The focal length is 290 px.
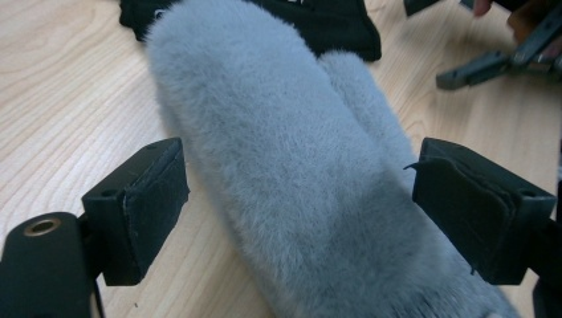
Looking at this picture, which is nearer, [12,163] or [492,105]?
[12,163]

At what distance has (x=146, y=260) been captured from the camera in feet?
0.235

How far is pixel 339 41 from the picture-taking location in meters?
0.218

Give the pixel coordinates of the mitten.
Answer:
[298, 153]

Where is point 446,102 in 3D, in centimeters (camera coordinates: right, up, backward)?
(13.6, 4.7, -23.7)

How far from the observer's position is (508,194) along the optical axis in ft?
0.203

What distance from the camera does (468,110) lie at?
239 mm

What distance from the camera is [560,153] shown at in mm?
243

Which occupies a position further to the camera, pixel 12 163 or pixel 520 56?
pixel 520 56

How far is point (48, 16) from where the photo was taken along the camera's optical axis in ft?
0.612

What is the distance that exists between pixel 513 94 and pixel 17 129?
0.372 meters

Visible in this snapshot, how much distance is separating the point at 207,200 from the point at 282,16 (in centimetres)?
14.6

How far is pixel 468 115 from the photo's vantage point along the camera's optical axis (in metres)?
0.236

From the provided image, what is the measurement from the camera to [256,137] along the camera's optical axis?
106 millimetres

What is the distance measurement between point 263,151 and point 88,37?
16.4cm

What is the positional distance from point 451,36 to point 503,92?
0.072 meters

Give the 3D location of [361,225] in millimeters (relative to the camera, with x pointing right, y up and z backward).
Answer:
(28, -23, -100)

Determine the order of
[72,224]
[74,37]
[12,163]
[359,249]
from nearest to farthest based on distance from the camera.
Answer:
[72,224] < [359,249] < [12,163] < [74,37]
